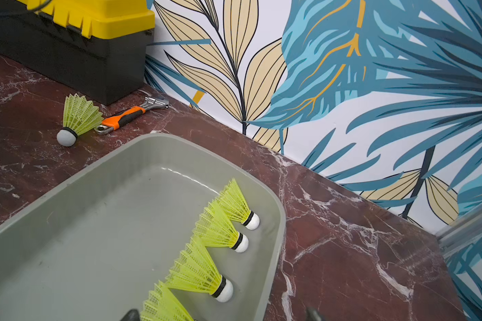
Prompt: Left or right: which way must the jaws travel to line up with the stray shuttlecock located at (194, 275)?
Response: left

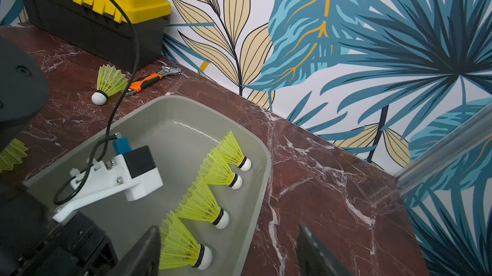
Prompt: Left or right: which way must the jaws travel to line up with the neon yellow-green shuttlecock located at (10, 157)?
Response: left

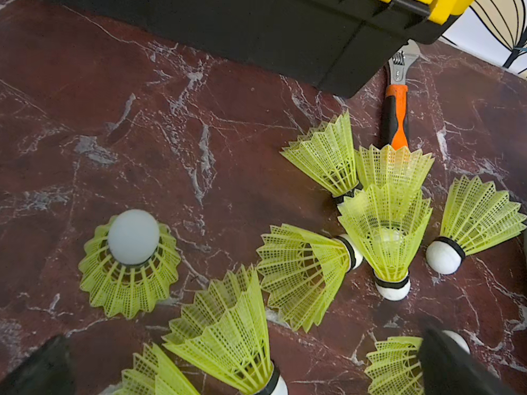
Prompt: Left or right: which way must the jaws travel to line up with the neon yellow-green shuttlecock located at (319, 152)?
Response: right

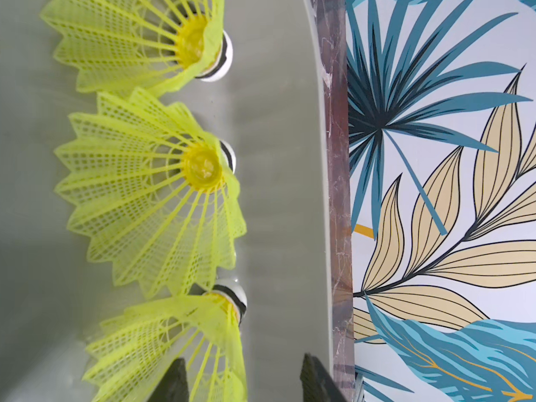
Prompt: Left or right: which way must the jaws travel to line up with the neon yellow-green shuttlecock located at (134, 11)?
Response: left

